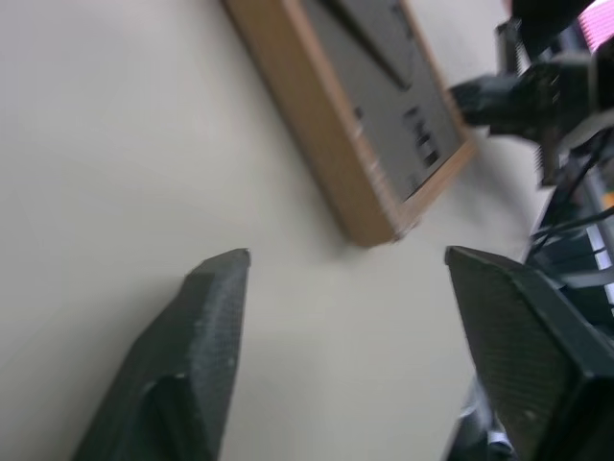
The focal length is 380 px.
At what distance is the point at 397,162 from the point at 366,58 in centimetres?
5.0

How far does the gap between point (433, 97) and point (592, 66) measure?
4.18 inches

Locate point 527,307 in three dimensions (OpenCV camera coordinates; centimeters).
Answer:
(3.9, 1.3, 6.6)

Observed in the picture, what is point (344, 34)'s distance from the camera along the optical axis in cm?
15.8

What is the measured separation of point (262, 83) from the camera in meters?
0.148

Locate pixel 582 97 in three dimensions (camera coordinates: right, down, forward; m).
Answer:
(0.171, -0.084, 0.232)

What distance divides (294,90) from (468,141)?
0.136 meters

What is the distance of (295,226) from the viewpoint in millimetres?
141

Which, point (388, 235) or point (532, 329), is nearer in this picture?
point (532, 329)

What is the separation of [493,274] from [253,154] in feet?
0.298

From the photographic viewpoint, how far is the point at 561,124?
241mm

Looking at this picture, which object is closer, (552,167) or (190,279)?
(190,279)

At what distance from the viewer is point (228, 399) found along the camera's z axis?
0.075 meters

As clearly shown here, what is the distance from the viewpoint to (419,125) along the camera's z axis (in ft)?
0.627

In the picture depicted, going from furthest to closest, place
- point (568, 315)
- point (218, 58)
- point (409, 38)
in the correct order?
point (409, 38) > point (218, 58) > point (568, 315)

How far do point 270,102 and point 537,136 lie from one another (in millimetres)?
192

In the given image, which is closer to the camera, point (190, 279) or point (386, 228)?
point (190, 279)

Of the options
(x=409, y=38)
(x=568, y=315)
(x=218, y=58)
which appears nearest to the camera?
(x=568, y=315)

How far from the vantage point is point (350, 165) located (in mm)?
140

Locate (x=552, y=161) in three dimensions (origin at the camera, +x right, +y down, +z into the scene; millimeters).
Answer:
(156, -45, 238)

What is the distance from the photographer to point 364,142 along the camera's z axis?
0.463ft

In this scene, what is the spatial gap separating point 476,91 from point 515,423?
22.7 centimetres

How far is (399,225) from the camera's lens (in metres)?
0.142
